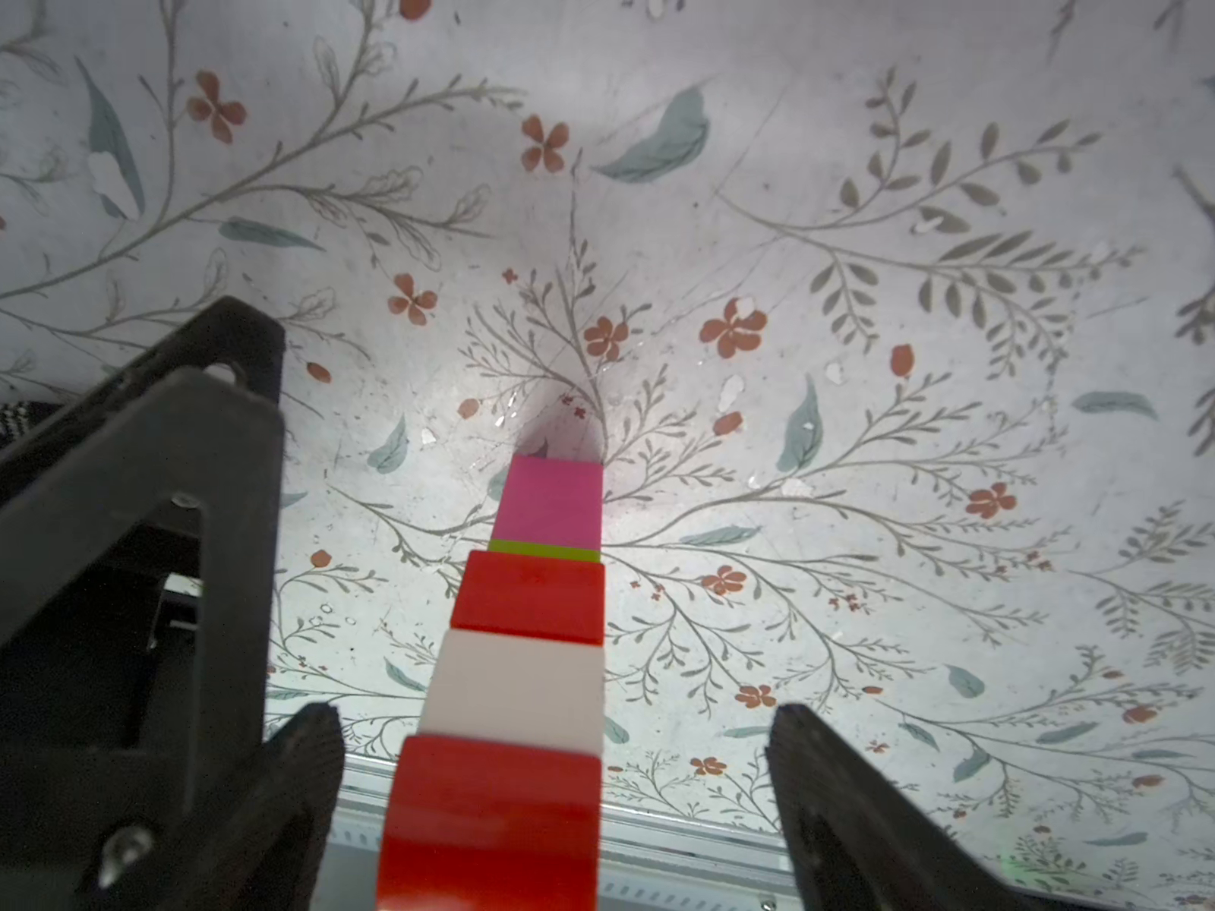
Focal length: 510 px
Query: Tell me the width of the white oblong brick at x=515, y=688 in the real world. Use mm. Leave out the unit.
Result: 19
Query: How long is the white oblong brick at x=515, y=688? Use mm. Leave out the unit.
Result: 32
